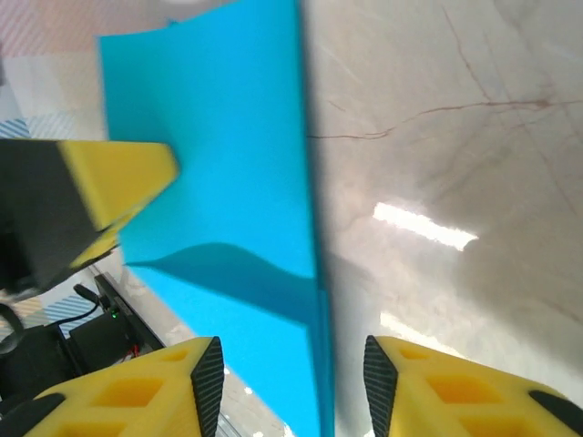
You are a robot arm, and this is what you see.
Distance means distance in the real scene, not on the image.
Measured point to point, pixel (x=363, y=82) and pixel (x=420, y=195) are 0.035 m apart.
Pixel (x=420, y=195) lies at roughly 0.097 m from the camera.
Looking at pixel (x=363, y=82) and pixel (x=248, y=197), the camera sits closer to pixel (x=363, y=82).
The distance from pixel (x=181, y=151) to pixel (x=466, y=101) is 0.108 m.
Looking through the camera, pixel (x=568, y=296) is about 0.079 m away.
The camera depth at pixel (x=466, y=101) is 0.080 m.
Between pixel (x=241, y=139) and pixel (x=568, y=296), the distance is 0.106 m.
